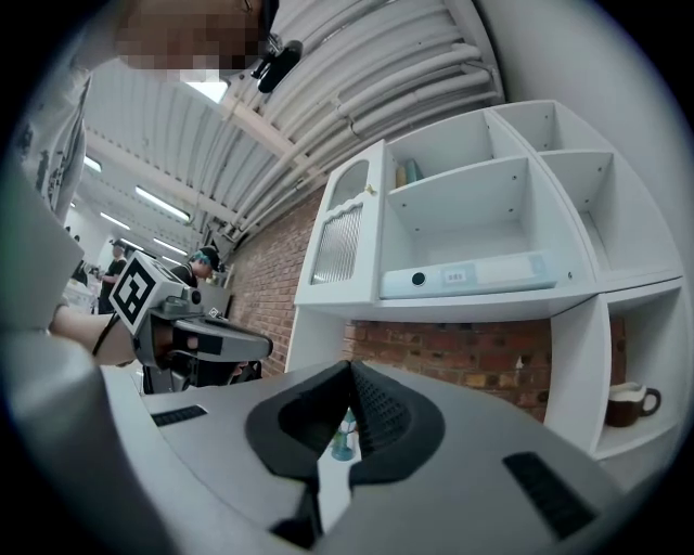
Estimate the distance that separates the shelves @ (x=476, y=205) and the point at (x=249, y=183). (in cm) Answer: approximately 283.8 centimetres
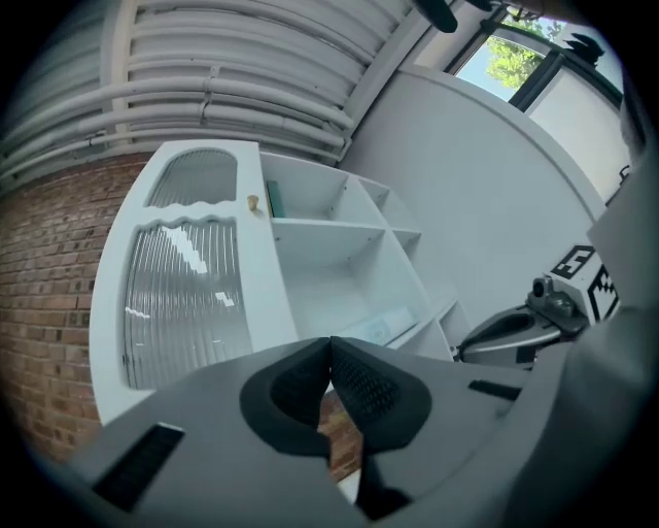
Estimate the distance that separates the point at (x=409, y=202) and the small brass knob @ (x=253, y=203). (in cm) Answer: approximately 95.2 centimetres
